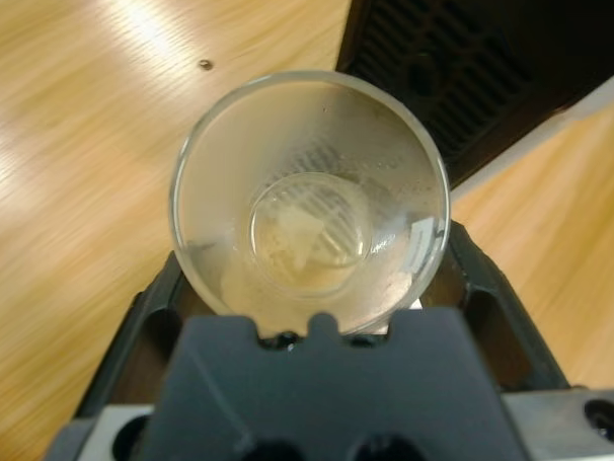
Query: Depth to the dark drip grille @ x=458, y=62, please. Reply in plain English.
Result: 10.9 centimeters.
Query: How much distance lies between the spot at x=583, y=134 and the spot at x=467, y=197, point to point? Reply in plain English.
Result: approx 13.1 centimeters
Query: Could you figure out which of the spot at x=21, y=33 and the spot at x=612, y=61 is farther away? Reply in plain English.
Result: The spot at x=21, y=33.
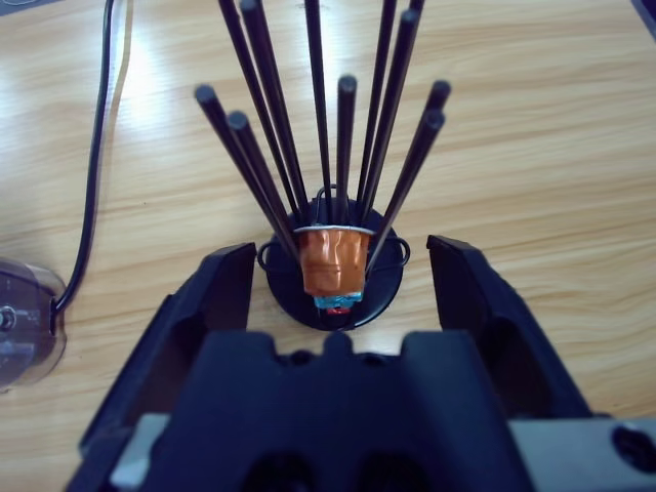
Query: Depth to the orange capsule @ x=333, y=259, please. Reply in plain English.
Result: 11.8 centimeters.
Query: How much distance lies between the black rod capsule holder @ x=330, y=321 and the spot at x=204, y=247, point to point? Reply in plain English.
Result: approx 12.2 centimeters
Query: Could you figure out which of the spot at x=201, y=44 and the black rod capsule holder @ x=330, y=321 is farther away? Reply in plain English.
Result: The spot at x=201, y=44.
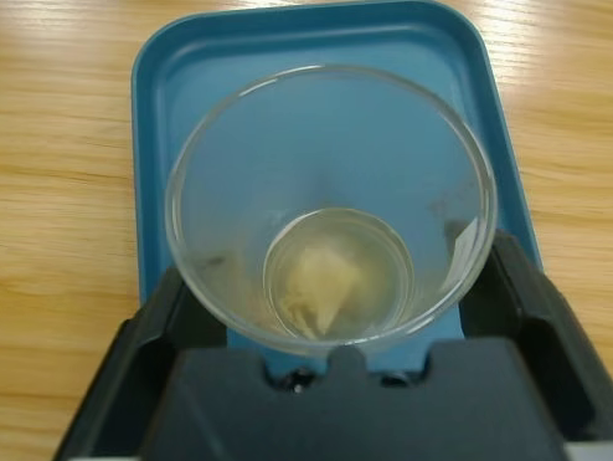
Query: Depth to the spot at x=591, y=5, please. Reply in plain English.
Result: 21.2 centimeters.
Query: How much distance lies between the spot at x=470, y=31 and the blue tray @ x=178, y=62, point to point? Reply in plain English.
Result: approx 14.6 centimeters
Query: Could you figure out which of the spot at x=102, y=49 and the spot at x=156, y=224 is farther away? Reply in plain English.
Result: The spot at x=102, y=49.
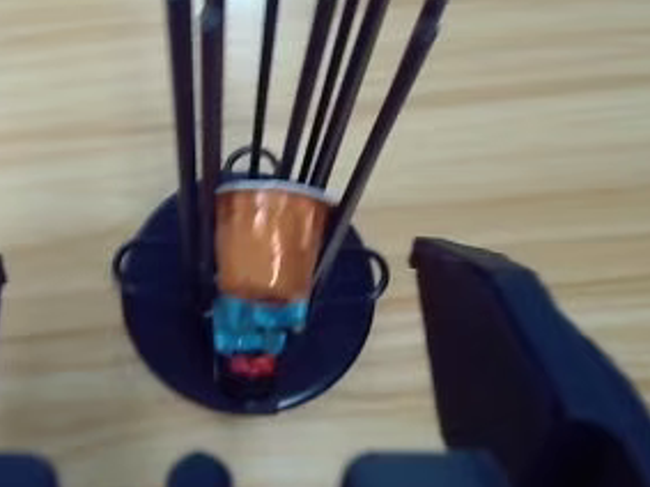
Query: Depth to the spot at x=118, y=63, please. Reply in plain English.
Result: 33.7 centimeters.
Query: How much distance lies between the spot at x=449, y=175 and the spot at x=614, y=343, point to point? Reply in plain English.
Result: approx 10.3 centimeters
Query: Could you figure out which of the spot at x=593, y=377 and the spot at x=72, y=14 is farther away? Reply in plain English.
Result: The spot at x=72, y=14.
